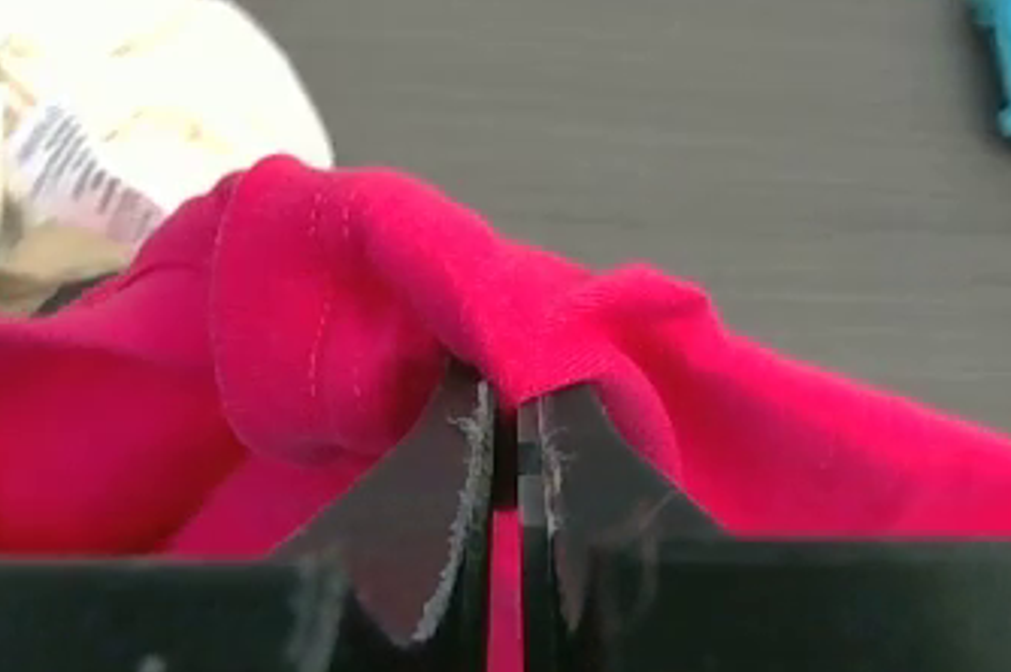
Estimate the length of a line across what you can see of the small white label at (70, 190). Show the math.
Physical size ≈ 3.4 cm
Edge pixels: (39, 220), (101, 162)
Size in the image = √((101 - 39)² + (220 - 162)²) = 85 px
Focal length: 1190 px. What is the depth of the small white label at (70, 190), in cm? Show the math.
Depth = focal length · physical size / size in the image = 1190 · 3.4 / 85 = 47.6 cm
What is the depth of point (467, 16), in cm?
76.1
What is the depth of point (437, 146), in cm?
69.5
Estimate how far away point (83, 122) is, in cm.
50.3
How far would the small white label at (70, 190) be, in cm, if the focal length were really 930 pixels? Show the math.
Depth = focal length · physical size / size in the image = 930 · 3.4 / 85 = 37.2 cm
